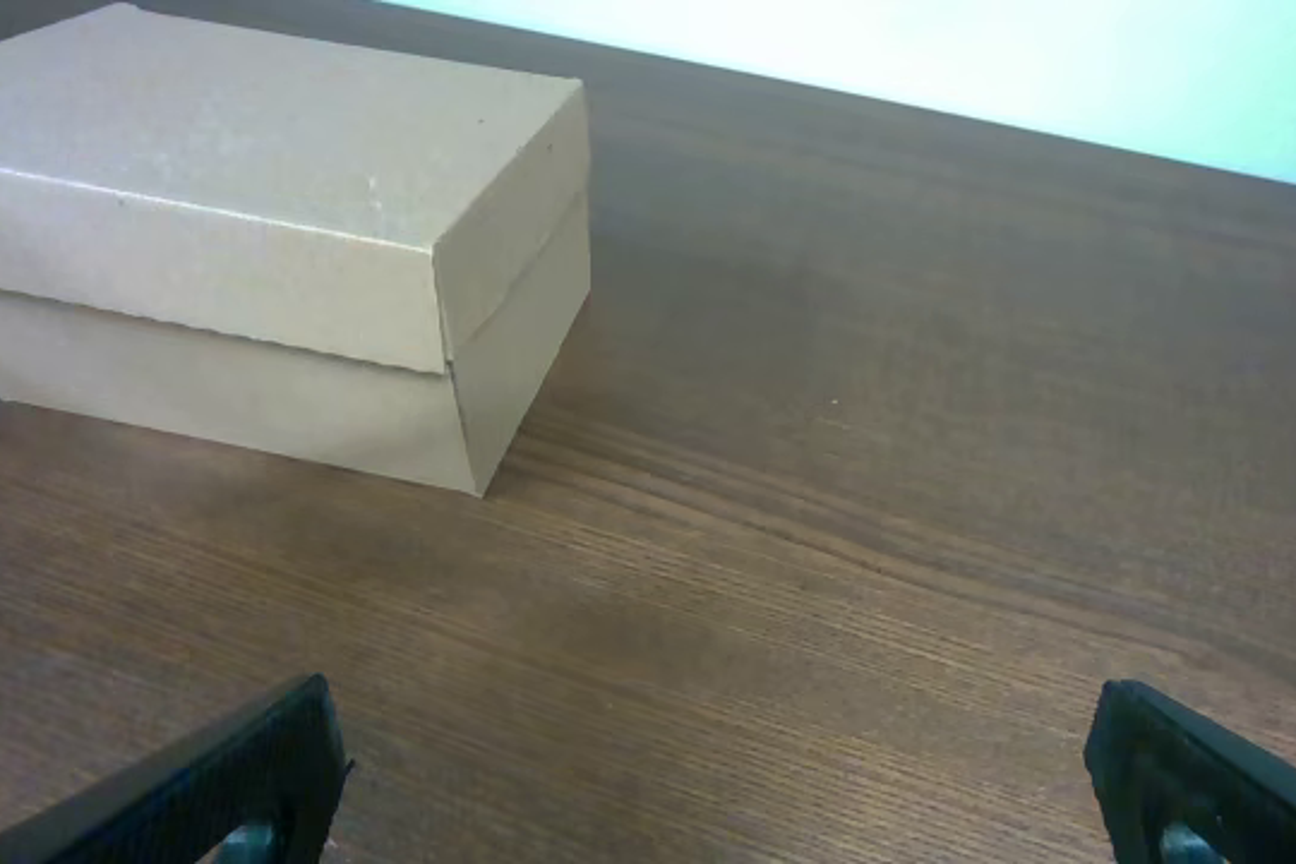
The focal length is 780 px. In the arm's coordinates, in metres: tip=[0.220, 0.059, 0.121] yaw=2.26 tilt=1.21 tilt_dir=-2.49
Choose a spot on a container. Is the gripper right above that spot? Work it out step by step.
Container: at (270, 217)
Spot straight below the gripper: below the picture
Gap right in the picture: about -0.123 m
Gap up in the picture: about 0.148 m
Picture right, in the arm's axes = (cos(yaw), sin(yaw)) = (cos(2.26), sin(2.26)) = (-0.636, 0.772)
Picture up, in the arm's axes = (-sin(yaw), cos(yaw)) = (-0.772, -0.636)
Move = gap right * picture right + gap up * picture up = -0.123 * (-0.636, 0.772) + 0.148 * (-0.772, -0.636) = (-0.036, -0.189) m
Target = tip + move = (0.220, 0.059) + (-0.036, -0.189) = (0.184, -0.130) m
Distance to move = sqrt((-0.036)^2 + (-0.189)^2) = 0.192 m
Lined up (within 0.02 m)? 0.192 >= 0.02, so no
